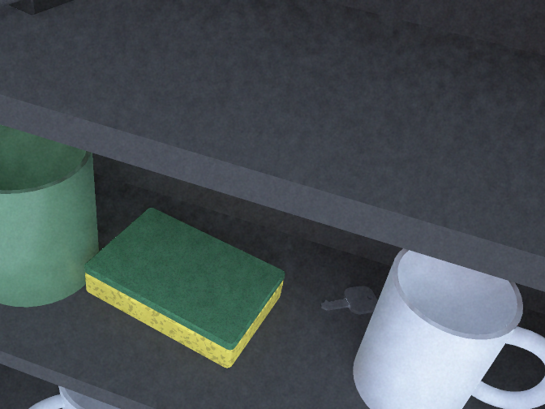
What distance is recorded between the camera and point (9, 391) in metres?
0.518

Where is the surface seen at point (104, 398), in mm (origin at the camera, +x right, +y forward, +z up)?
(-98, 341, -113)

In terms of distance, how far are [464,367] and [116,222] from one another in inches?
10.35

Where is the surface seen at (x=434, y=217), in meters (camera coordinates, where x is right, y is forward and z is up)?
(0.055, 0.203, -0.005)

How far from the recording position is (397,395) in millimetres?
329

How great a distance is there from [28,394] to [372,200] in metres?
0.435

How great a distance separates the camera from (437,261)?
346 mm

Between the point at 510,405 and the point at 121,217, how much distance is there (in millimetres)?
290

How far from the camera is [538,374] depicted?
1.275 feet

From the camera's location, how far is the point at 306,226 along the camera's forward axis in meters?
0.446

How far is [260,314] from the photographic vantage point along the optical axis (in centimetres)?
37.2

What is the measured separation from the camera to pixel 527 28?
1.043ft

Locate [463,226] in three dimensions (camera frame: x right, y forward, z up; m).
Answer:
(0.065, 0.202, -0.008)

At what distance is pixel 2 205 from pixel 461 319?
273 millimetres

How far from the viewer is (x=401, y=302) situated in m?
0.301

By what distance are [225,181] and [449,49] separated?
164mm

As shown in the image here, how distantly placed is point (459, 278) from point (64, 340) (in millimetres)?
239

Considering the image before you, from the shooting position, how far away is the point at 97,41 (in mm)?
265
